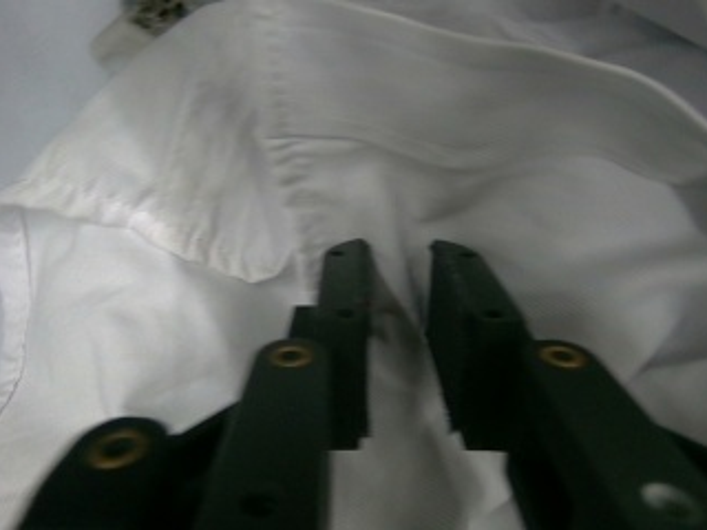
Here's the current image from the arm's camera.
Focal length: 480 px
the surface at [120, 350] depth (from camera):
102 mm
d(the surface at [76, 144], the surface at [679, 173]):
134 mm
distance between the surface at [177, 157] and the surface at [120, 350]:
43 mm
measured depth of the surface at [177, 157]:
103 mm
